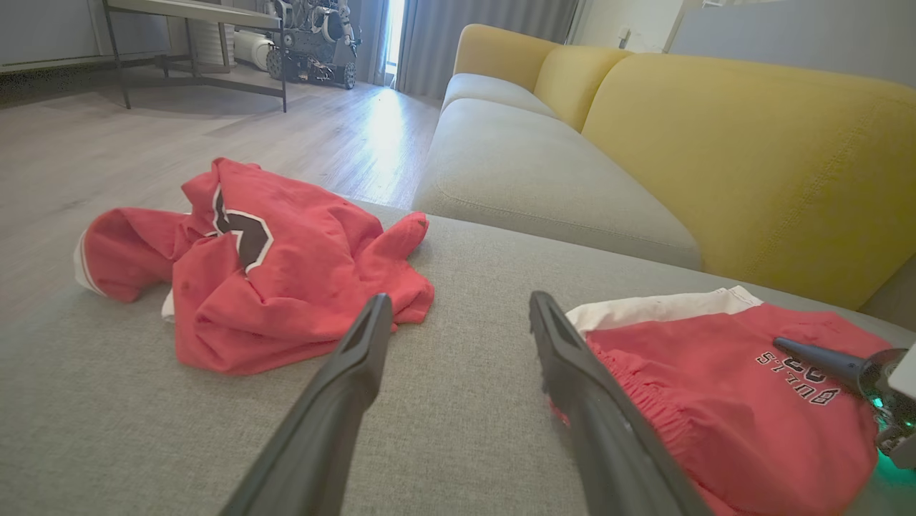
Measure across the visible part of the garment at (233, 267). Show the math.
Physical span ≈ 22.3 cm
Endpoints: (89, 226), (420, 322)
Apparent span = √((420 − 89)² + (322 − 226)²) = 345 px
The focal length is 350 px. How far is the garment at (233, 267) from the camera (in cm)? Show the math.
Depth = focal length × physical span ÷ apparent span = 350 × 22.3 ÷ 345 = 22.6 cm
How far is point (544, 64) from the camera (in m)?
2.416
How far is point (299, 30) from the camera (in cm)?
271.3
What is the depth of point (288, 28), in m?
2.696
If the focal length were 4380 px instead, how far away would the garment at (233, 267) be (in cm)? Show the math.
Depth = focal length × physical span ÷ apparent span = 4380 × 22.3 ÷ 345 = 283.1 cm
